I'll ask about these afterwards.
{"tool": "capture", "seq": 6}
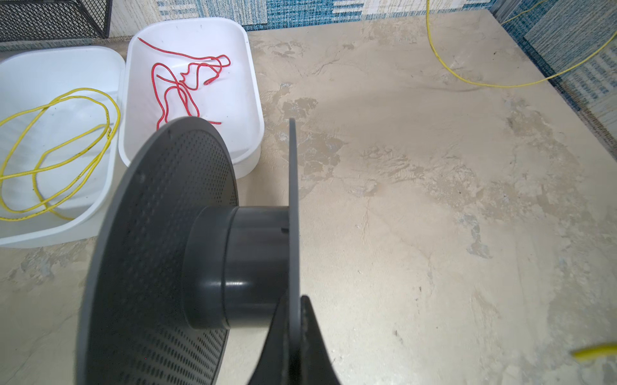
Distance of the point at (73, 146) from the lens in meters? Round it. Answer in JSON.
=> {"value_m": 0.31}
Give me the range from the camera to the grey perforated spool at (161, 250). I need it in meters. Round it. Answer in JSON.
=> {"value_m": 0.09}
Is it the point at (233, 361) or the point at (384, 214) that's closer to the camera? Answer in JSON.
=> {"value": "point at (233, 361)"}
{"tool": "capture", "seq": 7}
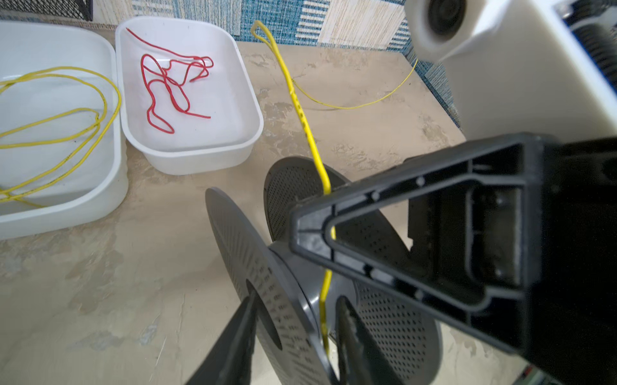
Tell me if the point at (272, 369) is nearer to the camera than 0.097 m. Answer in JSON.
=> {"value": false}
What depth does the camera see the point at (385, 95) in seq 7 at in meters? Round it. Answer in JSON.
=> {"value_m": 0.55}
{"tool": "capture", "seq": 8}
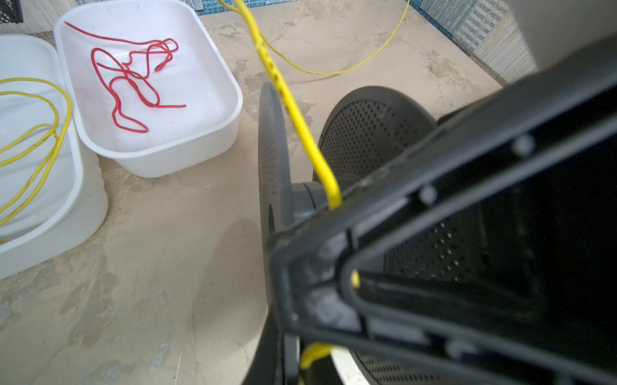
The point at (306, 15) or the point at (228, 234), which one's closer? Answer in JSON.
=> {"value": "point at (228, 234)"}
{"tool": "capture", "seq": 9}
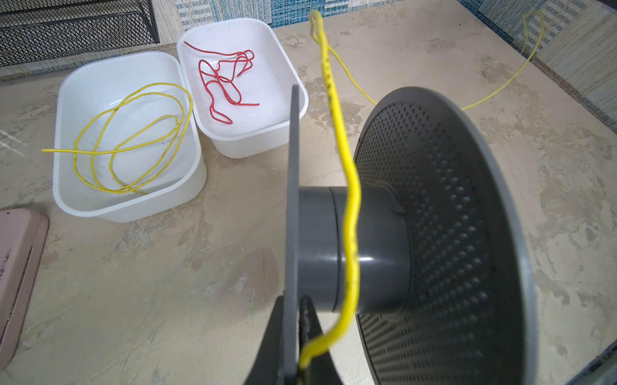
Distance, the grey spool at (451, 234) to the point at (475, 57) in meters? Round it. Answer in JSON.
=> {"value_m": 0.61}
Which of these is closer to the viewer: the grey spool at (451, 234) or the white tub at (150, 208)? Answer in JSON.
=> {"value": "grey spool"}
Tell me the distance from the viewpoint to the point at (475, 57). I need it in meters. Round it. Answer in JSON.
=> {"value_m": 0.49}
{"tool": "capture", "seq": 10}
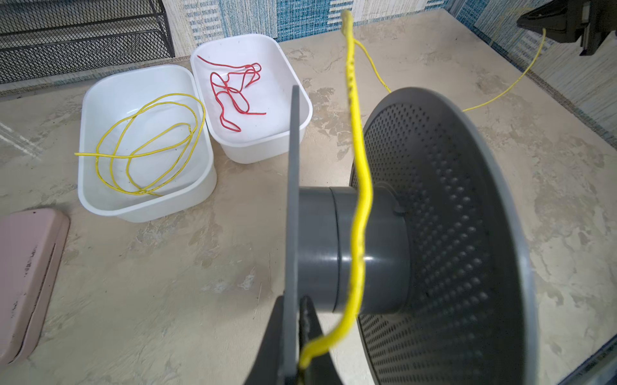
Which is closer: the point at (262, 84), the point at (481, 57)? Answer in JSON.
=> {"value": "point at (262, 84)"}
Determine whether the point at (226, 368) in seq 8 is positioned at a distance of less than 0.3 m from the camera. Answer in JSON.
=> {"value": true}
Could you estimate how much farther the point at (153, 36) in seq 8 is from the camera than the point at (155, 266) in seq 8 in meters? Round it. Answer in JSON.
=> {"value_m": 0.11}
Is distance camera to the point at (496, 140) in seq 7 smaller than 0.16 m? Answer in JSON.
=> {"value": true}
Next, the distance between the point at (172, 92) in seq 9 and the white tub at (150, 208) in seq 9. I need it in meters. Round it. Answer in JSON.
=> {"value_m": 0.21}
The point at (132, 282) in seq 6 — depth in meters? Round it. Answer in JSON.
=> {"value_m": 0.08}
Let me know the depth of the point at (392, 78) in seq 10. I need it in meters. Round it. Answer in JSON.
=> {"value_m": 0.49}
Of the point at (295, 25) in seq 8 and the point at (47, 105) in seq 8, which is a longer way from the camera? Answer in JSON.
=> {"value": "point at (295, 25) in seq 8"}
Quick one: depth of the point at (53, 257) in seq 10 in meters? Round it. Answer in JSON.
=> {"value_m": 0.28}
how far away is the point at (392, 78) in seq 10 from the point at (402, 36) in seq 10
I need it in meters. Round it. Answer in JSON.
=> {"value_m": 0.17}
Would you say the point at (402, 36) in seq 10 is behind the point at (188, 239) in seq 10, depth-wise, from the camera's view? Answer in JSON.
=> {"value": true}
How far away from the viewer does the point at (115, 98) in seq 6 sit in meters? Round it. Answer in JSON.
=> {"value_m": 0.33}
